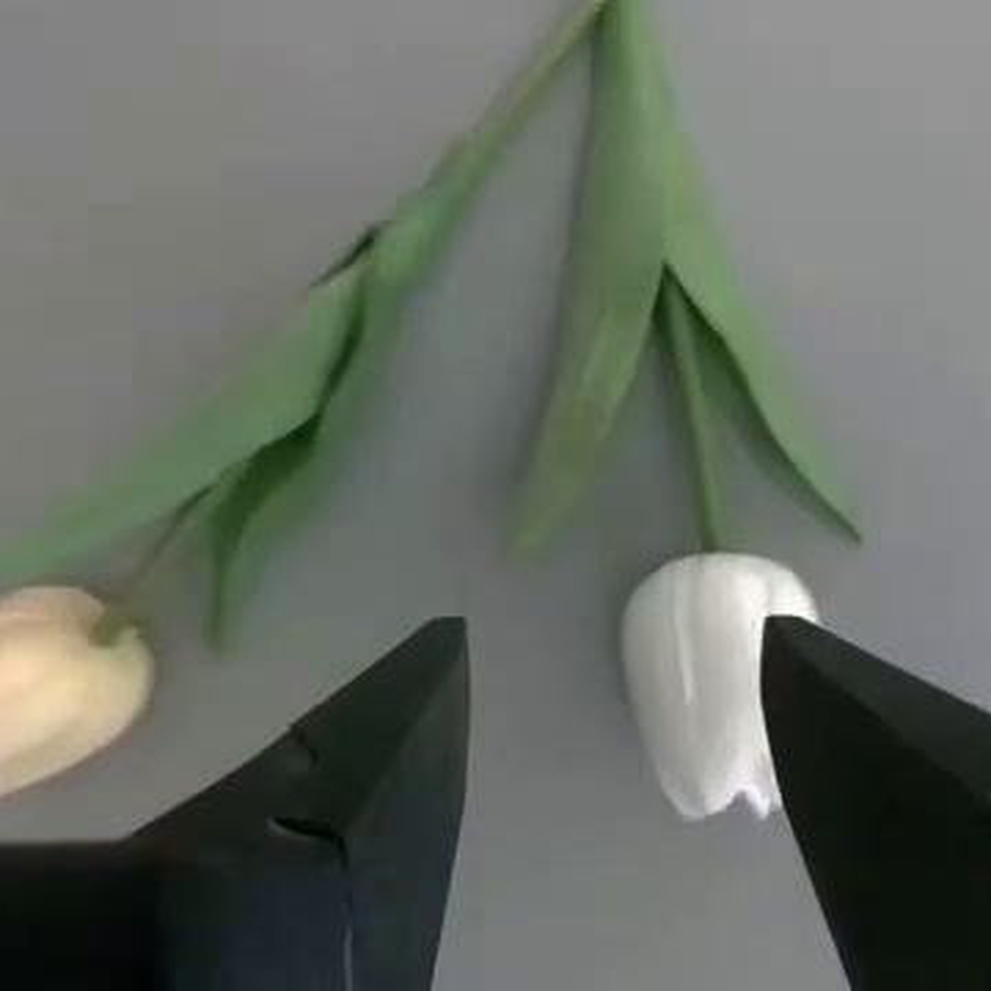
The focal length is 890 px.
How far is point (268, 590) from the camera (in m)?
0.166
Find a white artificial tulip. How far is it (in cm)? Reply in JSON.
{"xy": [28, 692], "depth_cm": 14.2}
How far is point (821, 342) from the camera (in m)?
0.158
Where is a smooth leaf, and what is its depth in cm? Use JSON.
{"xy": [617, 238], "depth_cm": 14.6}
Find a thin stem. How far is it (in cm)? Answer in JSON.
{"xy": [678, 315], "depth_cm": 15.2}
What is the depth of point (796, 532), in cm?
16.4
